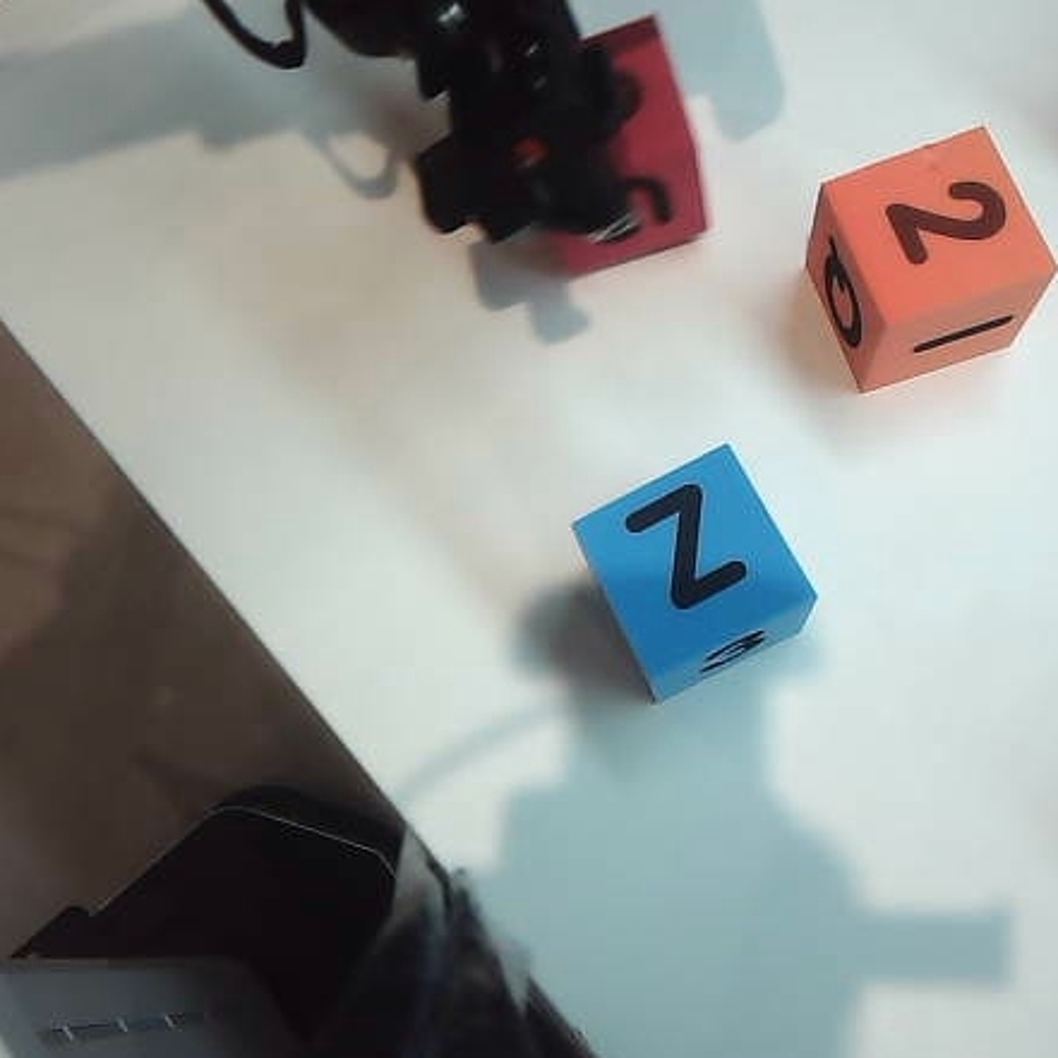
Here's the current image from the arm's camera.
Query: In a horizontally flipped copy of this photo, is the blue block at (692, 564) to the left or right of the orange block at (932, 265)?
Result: right
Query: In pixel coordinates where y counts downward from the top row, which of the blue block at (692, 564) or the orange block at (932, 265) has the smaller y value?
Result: the orange block
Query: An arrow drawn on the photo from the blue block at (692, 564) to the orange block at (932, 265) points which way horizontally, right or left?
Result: right
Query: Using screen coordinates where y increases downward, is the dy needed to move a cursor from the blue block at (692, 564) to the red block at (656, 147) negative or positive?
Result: negative
